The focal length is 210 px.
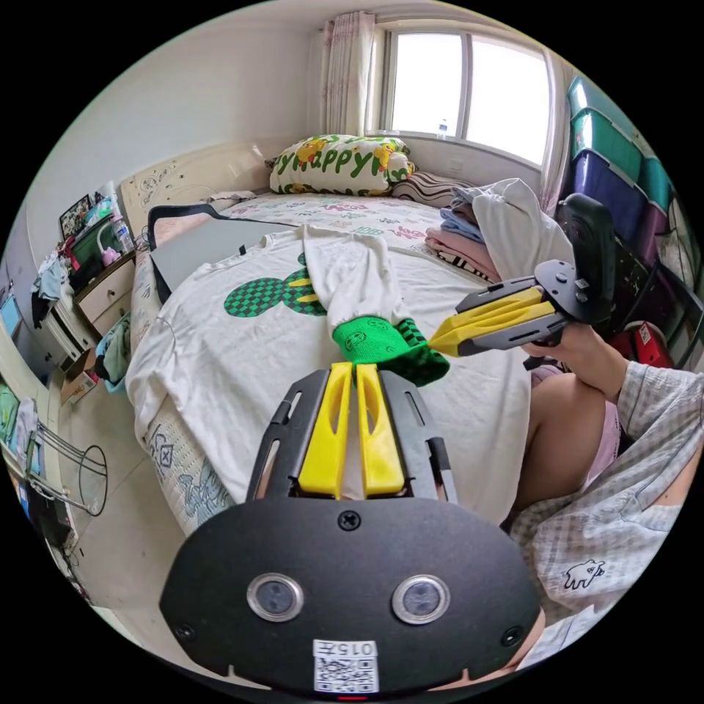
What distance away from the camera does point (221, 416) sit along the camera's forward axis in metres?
0.189

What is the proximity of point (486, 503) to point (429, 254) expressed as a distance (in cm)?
53.1

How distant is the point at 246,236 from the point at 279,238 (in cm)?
18.0

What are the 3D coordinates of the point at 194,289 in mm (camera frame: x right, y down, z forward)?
(-332, -145, 337)

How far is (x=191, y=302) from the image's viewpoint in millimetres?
311

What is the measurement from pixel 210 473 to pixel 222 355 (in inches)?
5.73

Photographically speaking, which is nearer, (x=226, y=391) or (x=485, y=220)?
(x=226, y=391)

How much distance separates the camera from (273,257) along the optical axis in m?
0.410

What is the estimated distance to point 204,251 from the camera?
1.646 ft

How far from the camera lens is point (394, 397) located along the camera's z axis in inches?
3.67

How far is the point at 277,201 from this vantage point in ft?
3.342

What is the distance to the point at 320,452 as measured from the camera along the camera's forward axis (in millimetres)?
70

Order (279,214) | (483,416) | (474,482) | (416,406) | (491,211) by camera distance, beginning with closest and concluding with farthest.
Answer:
(416,406), (474,482), (483,416), (491,211), (279,214)

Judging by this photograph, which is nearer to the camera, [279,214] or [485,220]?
[485,220]

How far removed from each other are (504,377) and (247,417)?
0.309 metres

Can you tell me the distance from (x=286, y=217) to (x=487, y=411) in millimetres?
934

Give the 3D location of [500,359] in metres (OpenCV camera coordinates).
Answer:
(0.202, 0.001, 0.241)

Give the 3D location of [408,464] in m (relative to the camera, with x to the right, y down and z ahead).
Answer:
(0.019, 0.037, 0.065)

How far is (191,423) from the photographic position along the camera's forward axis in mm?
179

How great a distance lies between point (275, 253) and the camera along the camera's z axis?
0.424m

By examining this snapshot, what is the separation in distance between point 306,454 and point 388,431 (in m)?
0.033

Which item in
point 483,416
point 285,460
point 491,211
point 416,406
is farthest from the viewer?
point 491,211

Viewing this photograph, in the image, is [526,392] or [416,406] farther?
[526,392]
